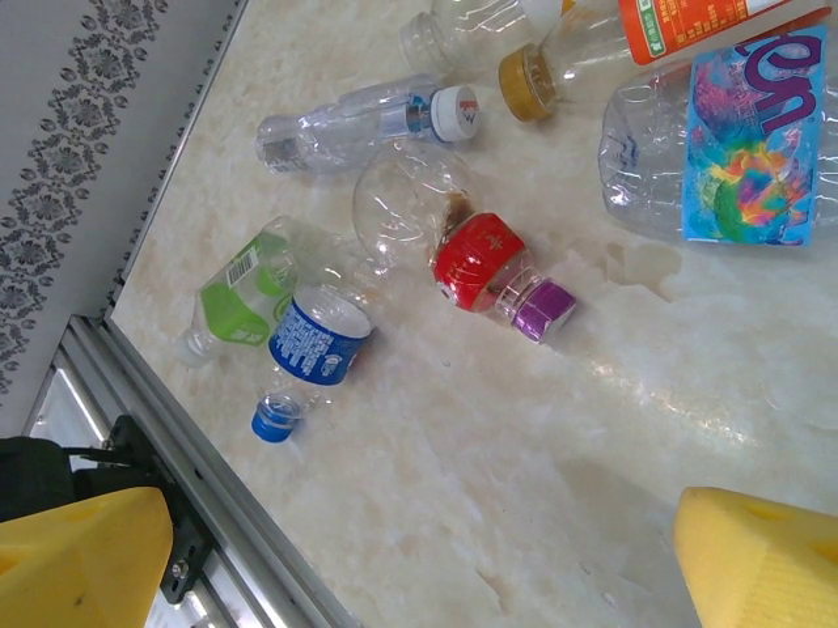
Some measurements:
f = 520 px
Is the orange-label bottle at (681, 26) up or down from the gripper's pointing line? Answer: up
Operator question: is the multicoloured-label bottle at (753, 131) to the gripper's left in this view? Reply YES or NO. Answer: NO
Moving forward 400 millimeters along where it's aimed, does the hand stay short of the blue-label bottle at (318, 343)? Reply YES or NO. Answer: NO
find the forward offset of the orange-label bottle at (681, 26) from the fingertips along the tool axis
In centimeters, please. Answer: 20.0 centimeters
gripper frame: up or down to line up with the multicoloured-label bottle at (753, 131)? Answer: up
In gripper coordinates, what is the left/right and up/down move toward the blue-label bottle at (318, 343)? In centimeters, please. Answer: 6.3 centimeters to the left, 8.2 centimeters down
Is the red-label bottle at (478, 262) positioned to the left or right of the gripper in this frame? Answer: right
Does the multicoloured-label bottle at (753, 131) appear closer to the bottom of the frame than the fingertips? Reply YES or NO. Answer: NO
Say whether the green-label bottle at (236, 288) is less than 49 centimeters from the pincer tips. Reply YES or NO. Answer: YES
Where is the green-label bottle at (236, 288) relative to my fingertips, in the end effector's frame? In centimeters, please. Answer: 13.2 centimeters to the left, 6.9 centimeters down, 27.7 centimeters forward
